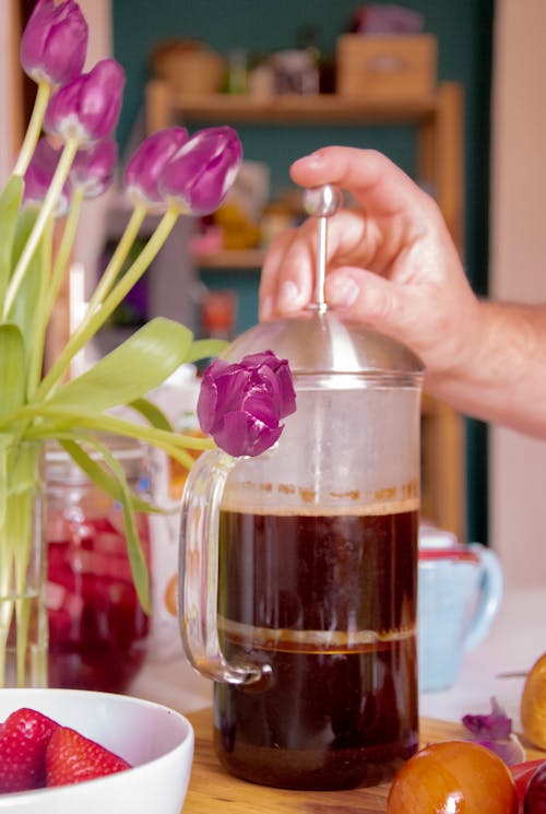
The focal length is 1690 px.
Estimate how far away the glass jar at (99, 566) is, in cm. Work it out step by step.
Opposite edges: (105, 438), (104, 692)
True size: about 14.6 cm
Apparent size = sqrt((105 - 104)^2 + (692 - 438)^2) = 254 px
Depth = focal length * true size / apparent size = 1690 * 14.6 / 254 = 97.1 cm
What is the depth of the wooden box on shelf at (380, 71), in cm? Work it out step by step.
Opposite edges: (336, 67), (436, 67)
True size: about 22.6 cm
Apparent size = 436 - 336 = 100 px
Depth = focal length * true size / apparent size = 1690 * 22.6 / 100 = 381.9 cm
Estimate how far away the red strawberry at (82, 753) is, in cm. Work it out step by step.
Opposite edges: (45, 767), (130, 767)
True size: about 3.4 cm
Apparent size = 130 - 45 = 85 px
Depth = focal length * true size / apparent size = 1690 * 3.4 / 85 = 67.6 cm
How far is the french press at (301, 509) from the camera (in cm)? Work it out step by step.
Opposite edges: (309, 193), (297, 788)
True size: about 29.2 cm
Apparent size = sqrt((309 - 297)^2 + (788 - 193)^2) = 595 px
Depth = focal length * true size / apparent size = 1690 * 29.2 / 595 = 82.9 cm
